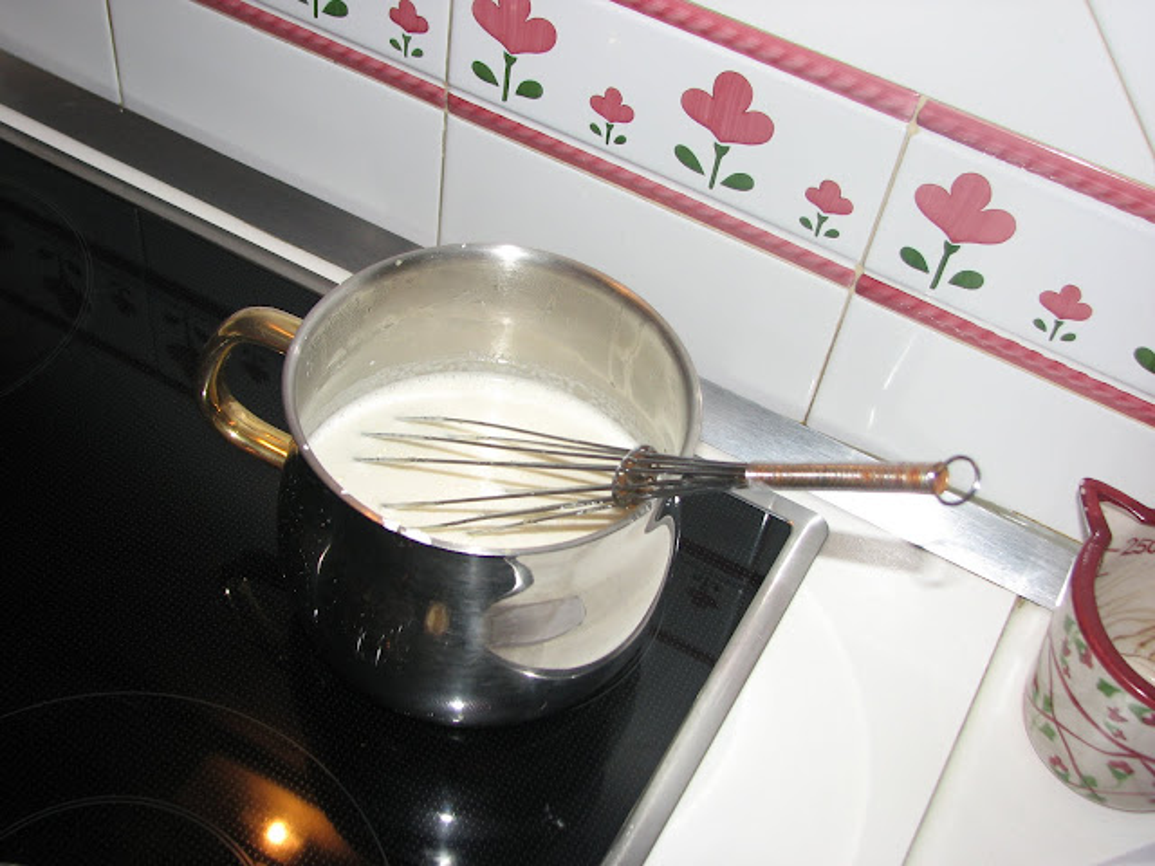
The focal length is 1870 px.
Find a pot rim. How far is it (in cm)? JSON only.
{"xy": [506, 255], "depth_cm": 70.4}
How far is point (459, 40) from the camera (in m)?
0.755
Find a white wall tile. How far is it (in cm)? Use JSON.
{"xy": [650, 258], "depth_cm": 76.8}
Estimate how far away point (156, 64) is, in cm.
86.0
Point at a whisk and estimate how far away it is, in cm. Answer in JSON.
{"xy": [639, 475], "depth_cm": 64.6}
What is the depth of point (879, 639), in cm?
72.2
